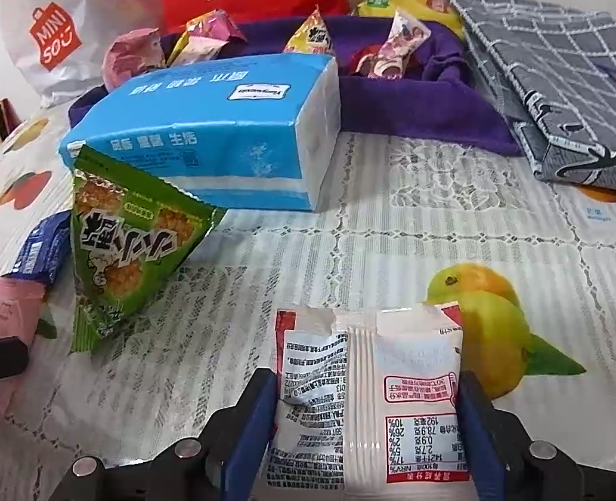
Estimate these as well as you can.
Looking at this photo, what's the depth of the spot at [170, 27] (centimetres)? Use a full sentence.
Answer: From where the picture was taken, the spot at [170, 27] is about 39.7 cm away.
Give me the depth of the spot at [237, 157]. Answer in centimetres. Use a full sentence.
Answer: As far as I can tell, the spot at [237, 157] is 16.2 cm from the camera.
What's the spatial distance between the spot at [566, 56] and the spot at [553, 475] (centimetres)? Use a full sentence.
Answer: Taking depth into account, the spot at [566, 56] and the spot at [553, 475] are 39.9 cm apart.
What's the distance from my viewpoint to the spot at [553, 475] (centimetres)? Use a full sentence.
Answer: The z-distance from the camera to the spot at [553, 475] is 5.3 cm.
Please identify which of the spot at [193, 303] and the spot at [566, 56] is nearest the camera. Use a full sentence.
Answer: Looking at the spot at [193, 303] and the spot at [566, 56], the camera sits closer to the spot at [193, 303].
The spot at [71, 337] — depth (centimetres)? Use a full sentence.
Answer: From the viewpoint of this photo, the spot at [71, 337] is 15.0 cm away.
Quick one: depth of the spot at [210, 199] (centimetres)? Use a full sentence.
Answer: The camera sees the spot at [210, 199] at a depth of 19.0 cm.
